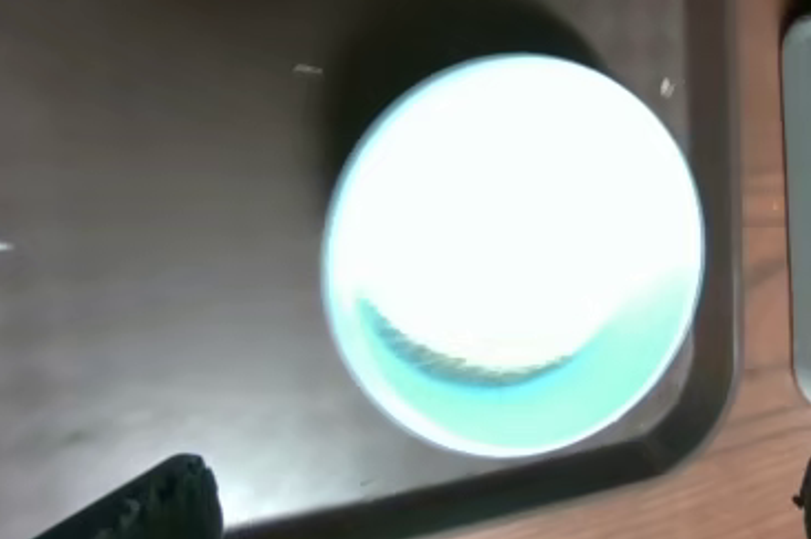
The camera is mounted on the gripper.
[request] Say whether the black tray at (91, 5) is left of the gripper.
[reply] Yes.
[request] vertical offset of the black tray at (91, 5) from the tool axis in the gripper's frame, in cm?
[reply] Up by 4.2 cm.
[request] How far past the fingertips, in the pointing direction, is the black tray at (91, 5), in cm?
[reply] Approximately 14.5 cm.
